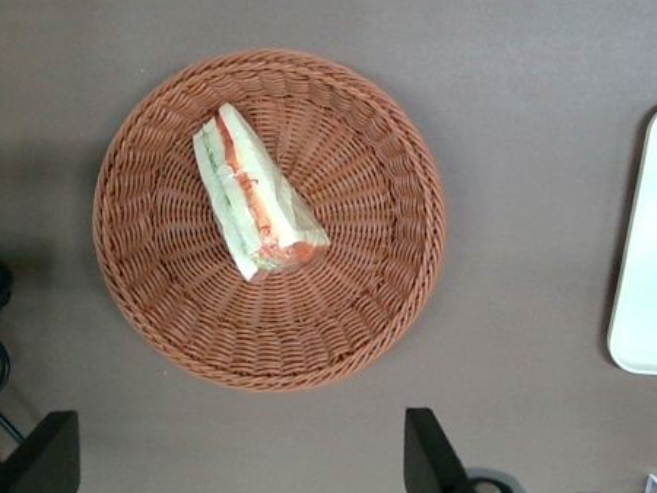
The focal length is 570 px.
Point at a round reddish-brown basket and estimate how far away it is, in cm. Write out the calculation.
Pixel: (362, 272)
Edge pixels: (146, 97), (393, 343)
Size in the image = sqrt((393 - 146)**2 + (343 - 97)**2) = 349 px
Physical size ~ 28.9 cm
Distance from the camera = focal length * physical size / size in the image = 570 * 28.9 / 349 = 47.2 cm
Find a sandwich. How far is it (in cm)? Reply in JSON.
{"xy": [253, 199], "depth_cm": 41.4}
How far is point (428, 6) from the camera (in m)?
0.49
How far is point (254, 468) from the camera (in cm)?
57.2
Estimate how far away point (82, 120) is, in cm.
50.5
